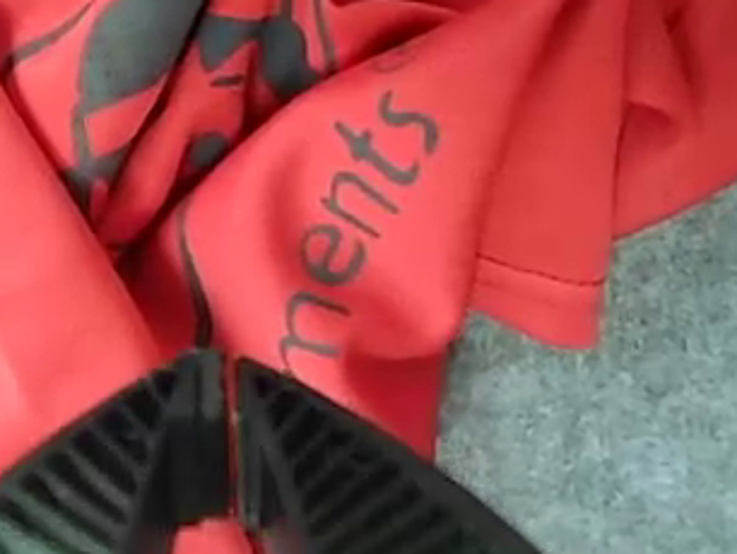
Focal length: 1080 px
How far into the scene is the surface at <15, 550>, counting from the camera?
Answer: 9.5 cm
How far into the scene is the surface at <367, 112>, counting from the camera?
Answer: 18.3 cm
How far into the scene is the surface at <80, 444>, counting from the camera?
Answer: 11.3 cm
How far into the scene is the surface at <121, 128>, counting from the camera?
Answer: 19.2 cm
How far into the scene is the surface at <87, 85>, counting from the camera?
Answer: 18.8 cm
How far into the scene is the surface at <119, 46>, counting from the camera?
Answer: 18.5 cm
